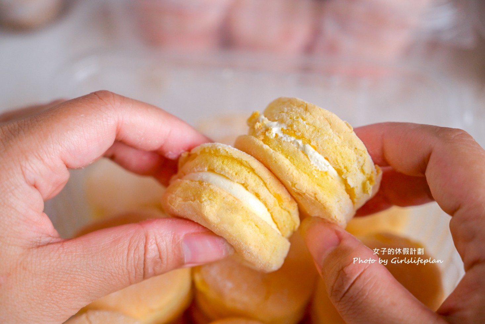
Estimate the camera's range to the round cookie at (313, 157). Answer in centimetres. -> I'd estimate 16.5 cm.
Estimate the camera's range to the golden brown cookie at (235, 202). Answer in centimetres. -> I'd estimate 16.4 cm.
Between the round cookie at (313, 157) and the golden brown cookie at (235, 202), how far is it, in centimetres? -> That's roughly 2.9 cm.
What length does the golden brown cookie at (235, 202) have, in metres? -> I'd guess 0.045 m.
